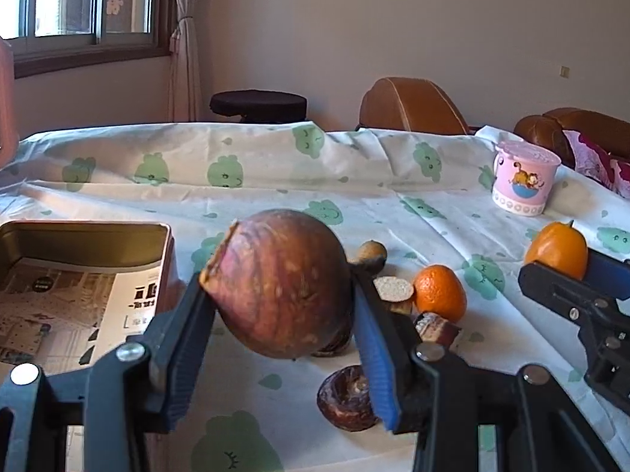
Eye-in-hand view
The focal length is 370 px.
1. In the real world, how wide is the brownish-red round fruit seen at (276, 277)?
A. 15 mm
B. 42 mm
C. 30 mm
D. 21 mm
B
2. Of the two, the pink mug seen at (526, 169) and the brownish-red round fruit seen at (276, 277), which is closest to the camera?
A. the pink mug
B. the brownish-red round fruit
B
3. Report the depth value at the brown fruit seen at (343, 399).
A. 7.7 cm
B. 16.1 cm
B
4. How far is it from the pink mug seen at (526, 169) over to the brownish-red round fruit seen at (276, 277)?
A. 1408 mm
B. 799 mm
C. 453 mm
C
